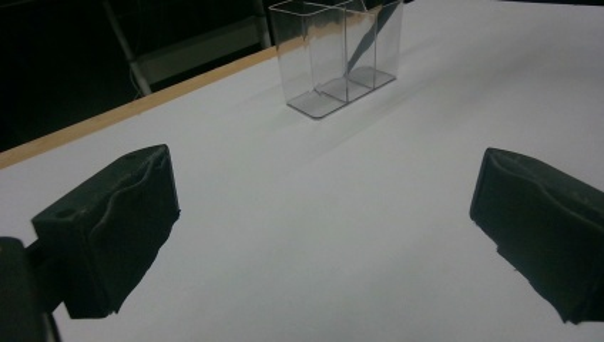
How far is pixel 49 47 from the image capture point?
151.3 centimetres

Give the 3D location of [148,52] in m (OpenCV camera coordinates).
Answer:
(-0.781, -0.607, 1.565)

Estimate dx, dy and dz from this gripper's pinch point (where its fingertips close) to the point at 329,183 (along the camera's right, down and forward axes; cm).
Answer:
(1.7, 1.4, 13.8)

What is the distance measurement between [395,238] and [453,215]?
4.4 cm

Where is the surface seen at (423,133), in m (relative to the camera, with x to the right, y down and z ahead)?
(0.111, -0.035, 0.281)

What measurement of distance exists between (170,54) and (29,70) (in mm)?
693

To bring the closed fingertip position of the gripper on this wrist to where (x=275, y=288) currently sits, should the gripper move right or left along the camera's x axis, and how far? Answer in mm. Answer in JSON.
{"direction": "left", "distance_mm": 20}

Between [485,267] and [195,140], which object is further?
[195,140]

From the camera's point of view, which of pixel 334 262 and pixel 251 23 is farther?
pixel 251 23

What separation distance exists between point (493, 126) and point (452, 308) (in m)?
0.19

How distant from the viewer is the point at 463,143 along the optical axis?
262 millimetres

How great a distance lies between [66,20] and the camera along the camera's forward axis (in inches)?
56.81

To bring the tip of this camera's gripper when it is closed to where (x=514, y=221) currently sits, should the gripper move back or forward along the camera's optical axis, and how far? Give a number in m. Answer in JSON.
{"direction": "back", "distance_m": 0.034}

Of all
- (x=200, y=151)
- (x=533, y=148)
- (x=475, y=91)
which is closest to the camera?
(x=533, y=148)

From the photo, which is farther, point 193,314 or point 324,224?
point 324,224

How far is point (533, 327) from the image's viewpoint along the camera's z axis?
14.8 cm

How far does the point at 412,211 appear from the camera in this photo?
0.697 feet

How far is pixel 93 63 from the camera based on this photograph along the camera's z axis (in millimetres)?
1569

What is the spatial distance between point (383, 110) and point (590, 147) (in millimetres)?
168

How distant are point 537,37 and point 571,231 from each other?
480mm

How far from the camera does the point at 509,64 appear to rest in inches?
14.34

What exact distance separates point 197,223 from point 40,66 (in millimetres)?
1902

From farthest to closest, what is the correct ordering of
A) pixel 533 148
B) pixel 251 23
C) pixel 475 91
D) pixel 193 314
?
pixel 251 23 → pixel 475 91 → pixel 533 148 → pixel 193 314

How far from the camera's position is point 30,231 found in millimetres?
243

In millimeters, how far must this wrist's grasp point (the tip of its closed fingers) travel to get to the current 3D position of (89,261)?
70

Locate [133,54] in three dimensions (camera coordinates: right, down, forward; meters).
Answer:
(-0.813, -0.560, 1.477)

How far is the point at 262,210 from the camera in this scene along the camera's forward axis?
232 mm
